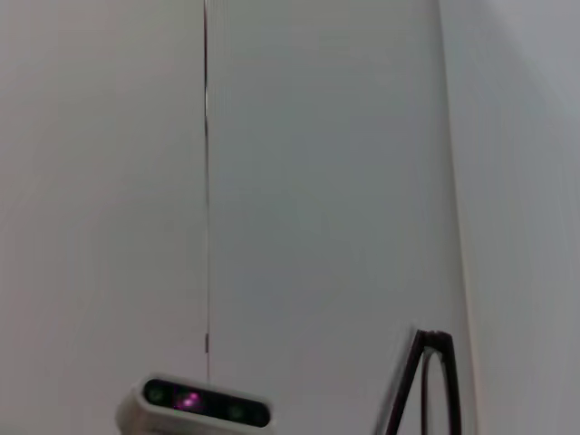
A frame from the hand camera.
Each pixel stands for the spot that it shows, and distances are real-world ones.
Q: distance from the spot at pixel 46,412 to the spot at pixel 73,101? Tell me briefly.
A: Looks like 38.1 centimeters.
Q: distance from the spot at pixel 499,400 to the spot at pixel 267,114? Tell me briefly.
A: Looks like 49.0 centimeters.
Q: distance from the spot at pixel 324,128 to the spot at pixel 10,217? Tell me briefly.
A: Looks like 42.1 centimeters.
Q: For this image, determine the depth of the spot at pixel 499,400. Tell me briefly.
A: Somewhere near 72.1 centimeters.
